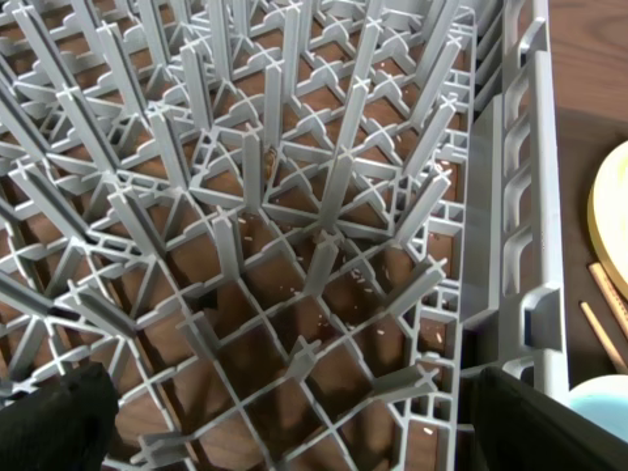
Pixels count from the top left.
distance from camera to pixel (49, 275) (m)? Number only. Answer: 0.274
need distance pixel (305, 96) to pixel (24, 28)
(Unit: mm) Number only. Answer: 208
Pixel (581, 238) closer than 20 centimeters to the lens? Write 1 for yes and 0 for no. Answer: 0
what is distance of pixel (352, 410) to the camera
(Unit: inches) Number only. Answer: 9.9
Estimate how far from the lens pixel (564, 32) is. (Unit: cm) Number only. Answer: 44.0
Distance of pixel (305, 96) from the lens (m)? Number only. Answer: 0.363
